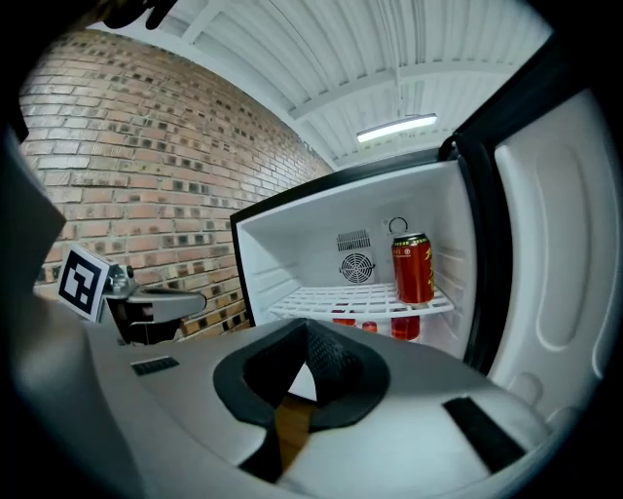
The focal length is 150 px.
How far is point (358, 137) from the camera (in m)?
1.579
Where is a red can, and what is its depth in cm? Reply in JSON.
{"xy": [413, 269], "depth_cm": 19.7}
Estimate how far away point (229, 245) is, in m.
0.672
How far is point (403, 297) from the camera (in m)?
0.215
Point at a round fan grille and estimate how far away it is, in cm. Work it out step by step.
Pixel: (357, 267)
Opposite edges: (346, 257), (367, 279)
Span in pixels = √((367 − 346)² + (279 − 257)²) = 30 px
Physical span ≈ 8.0 cm
Distance = focal length × physical span ÷ span in pixels = 150 × 8.0 ÷ 30 = 40.0 cm
